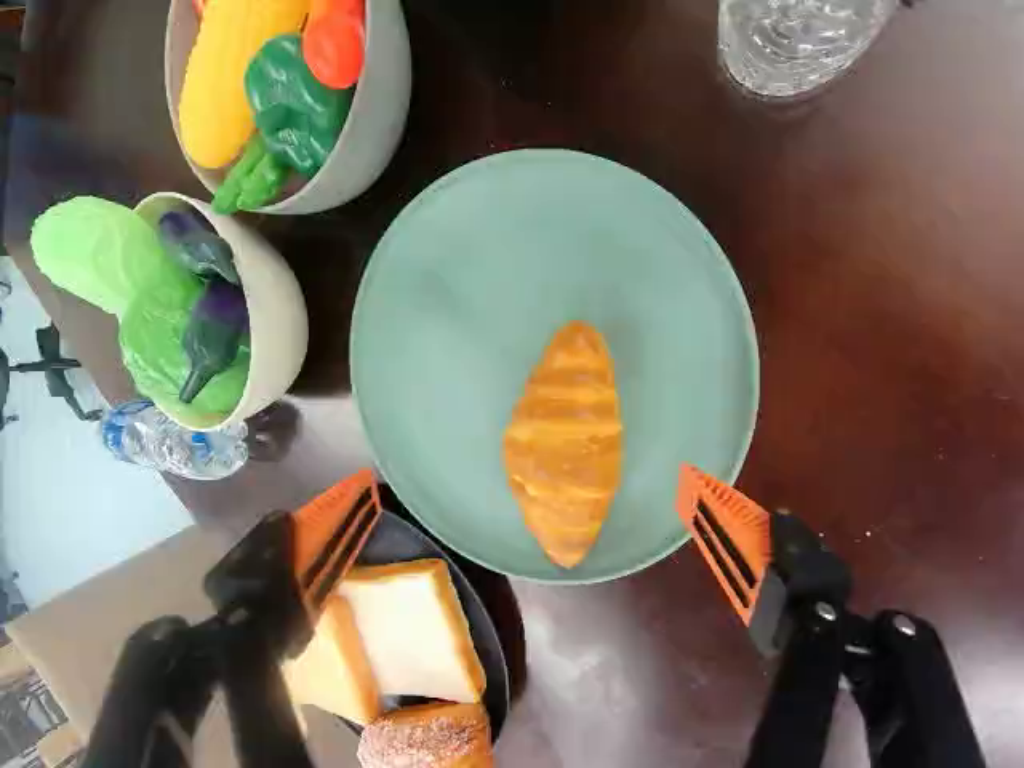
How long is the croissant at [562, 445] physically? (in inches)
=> My estimate is 5.3 in.
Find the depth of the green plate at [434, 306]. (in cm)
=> I'd estimate 24.2 cm.
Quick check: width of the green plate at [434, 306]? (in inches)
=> I'd put it at 9.8 in.
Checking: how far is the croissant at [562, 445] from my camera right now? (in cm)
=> Estimated at 19.3 cm.
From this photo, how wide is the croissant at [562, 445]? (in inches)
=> About 2.5 in.
